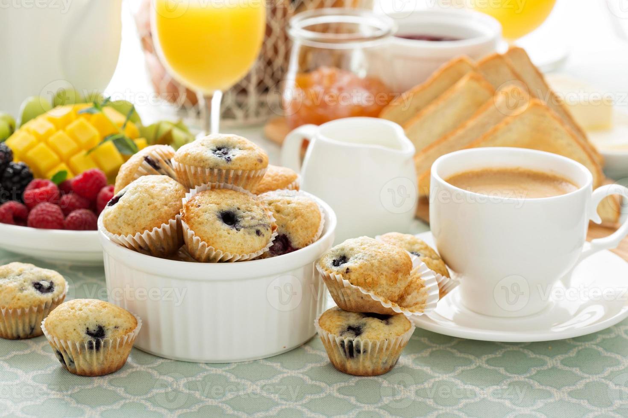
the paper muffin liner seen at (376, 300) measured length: 0.05 metres
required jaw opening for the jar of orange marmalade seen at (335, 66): 0.08 metres
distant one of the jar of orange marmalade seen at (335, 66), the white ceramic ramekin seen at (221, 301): the jar of orange marmalade
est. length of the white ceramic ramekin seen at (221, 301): 0.10 metres
